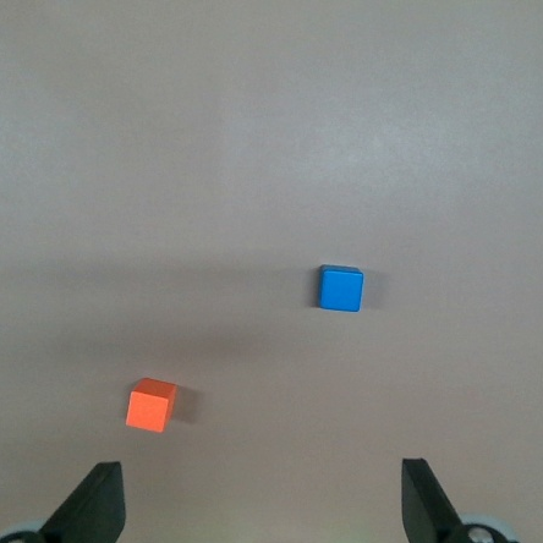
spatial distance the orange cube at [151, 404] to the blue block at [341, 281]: 11.6in
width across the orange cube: 2.1in
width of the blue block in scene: 2.0in
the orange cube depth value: 24.4in
